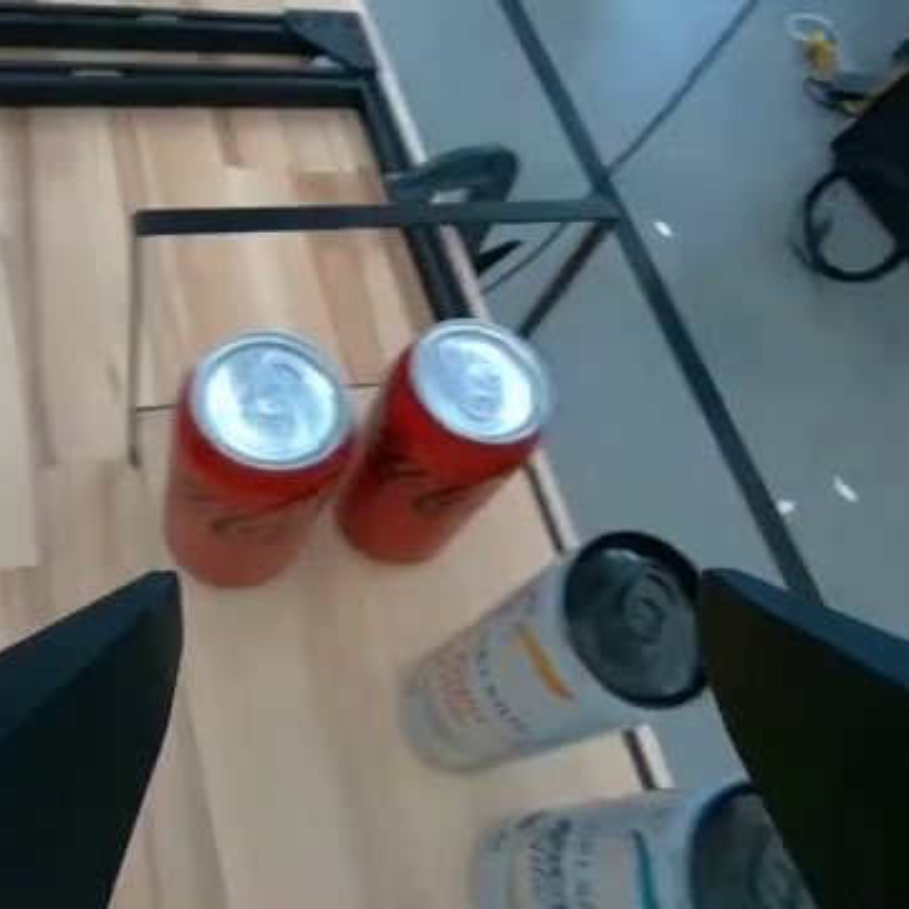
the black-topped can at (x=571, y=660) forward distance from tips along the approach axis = 10cm
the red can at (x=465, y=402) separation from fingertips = 20cm
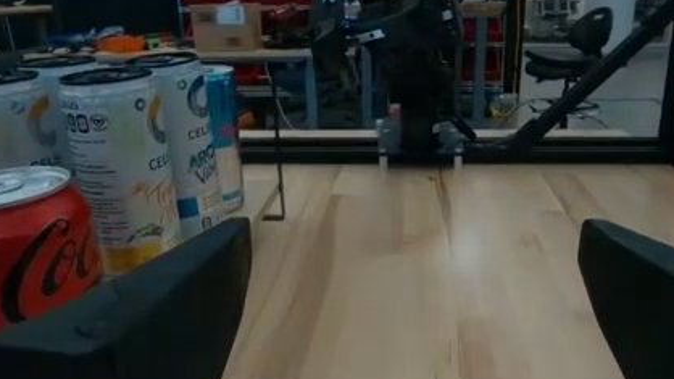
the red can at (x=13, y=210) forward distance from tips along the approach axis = 10cm
